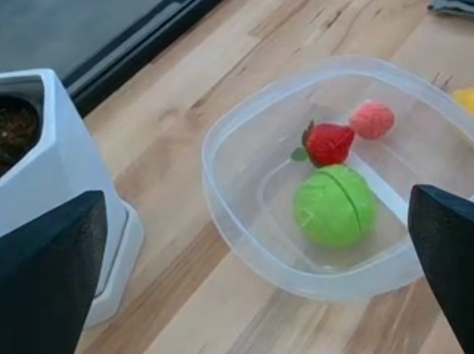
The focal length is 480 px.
Prompt: Would the green ball mostly fit inside a crop of the image's left half?
[A] yes
[B] no
Response: B

Prompt: Which half of the photo could you skip when looking for the pink toy, left or right?
[A] right
[B] left
Response: B

